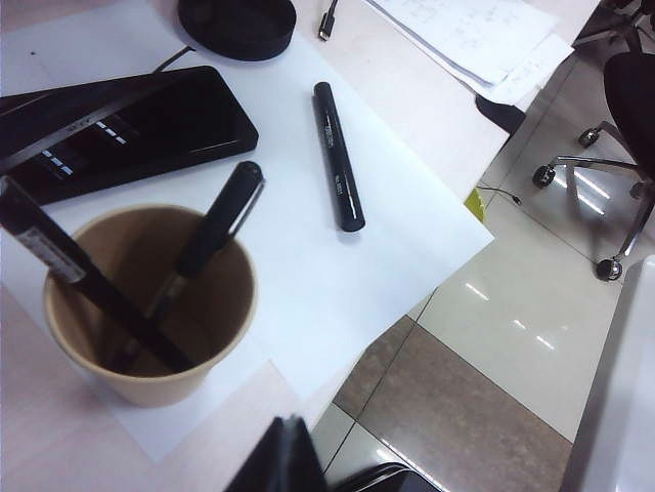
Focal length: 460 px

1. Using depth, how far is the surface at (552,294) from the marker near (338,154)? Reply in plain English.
The segment joining the surface at (552,294) and the marker near (338,154) has a length of 123.3 cm.
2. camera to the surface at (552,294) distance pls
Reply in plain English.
The photo places the surface at (552,294) at a depth of 138.5 cm.
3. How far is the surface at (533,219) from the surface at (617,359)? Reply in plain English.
The straight-line distance between the surface at (533,219) and the surface at (617,359) is 124.1 cm.
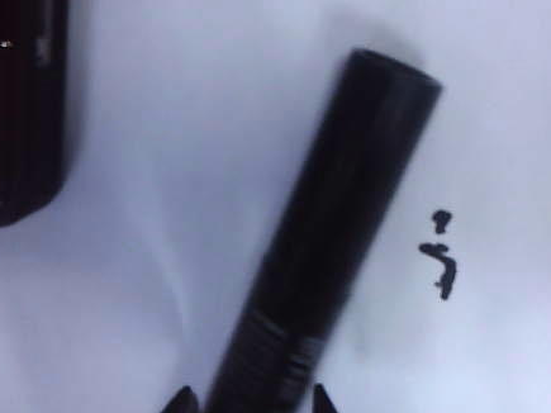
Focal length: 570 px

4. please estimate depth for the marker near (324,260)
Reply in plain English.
The camera sees the marker near (324,260) at a depth of 9.8 cm.
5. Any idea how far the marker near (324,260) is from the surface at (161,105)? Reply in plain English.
The real-world distance between the marker near (324,260) and the surface at (161,105) is approximately 4.1 cm.
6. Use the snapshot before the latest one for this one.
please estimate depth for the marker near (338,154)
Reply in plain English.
The scene depth at the marker near (338,154) is 35.2 cm.
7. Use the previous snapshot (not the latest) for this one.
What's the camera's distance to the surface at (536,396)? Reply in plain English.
The depth of the surface at (536,396) is 119.5 cm.
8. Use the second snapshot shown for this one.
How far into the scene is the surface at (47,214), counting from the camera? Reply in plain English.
As far as I can tell, the surface at (47,214) is 12.0 cm from the camera.
